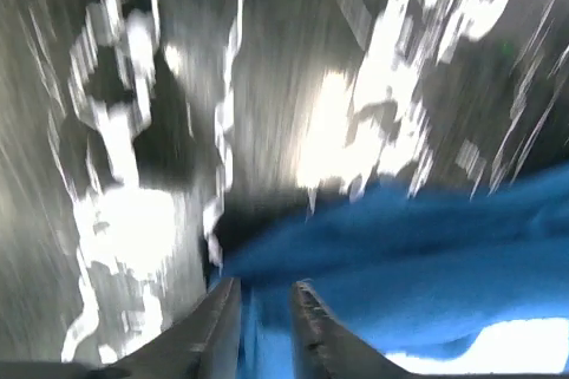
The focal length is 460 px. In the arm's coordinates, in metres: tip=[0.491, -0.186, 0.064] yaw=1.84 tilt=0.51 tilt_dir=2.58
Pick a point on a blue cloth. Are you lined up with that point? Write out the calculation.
Blue cloth: pixel (418, 272)
Where the gripper would land: (220, 221)
Gap right in the picture: about 0.080 m
Gap up in the picture: about -0.026 m
Picture right, in the arm's axes = (cos(yaw), sin(yaw)) = (cos(1.84), sin(1.84)) = (-0.266, 0.964)
Picture up, in the arm's axes = (-sin(yaw), cos(yaw)) = (-0.964, -0.266)
Move = gap right * picture right + gap up * picture up = 0.080 * (-0.266, 0.964) + (-0.026) * (-0.964, -0.266) = (0.004, 0.084) m
New position = tip + move = (0.491, -0.186) + (0.004, 0.084) = (0.495, -0.102) m
Distance to move = sqrt(0.004^2 + 0.084^2) = 0.084 m
Lined up (within 0.02 m)? 0.084 >= 0.02, so no
